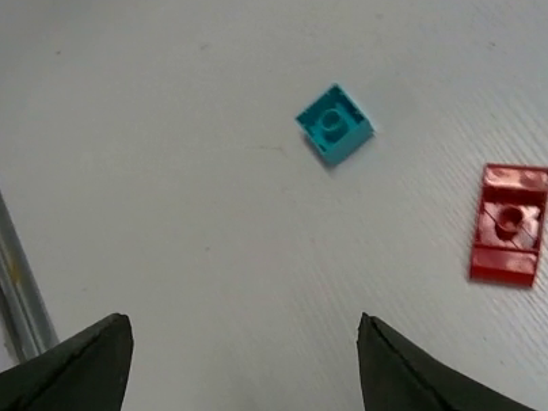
1. If the image's left-right axis were kept as is, which side of the small teal brick located at (337,126) would the small red plastic lego brick located at (514,194) be on: right or left?
right
2. If the gripper and the small teal brick located at (337,126) were listed in the camera's left-to-right order, would the small teal brick located at (337,126) come first?
no
